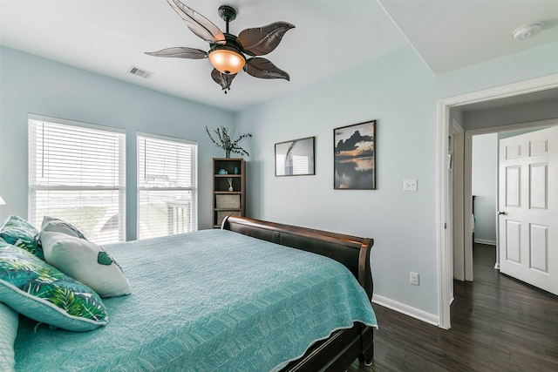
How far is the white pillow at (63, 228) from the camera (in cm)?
145.9
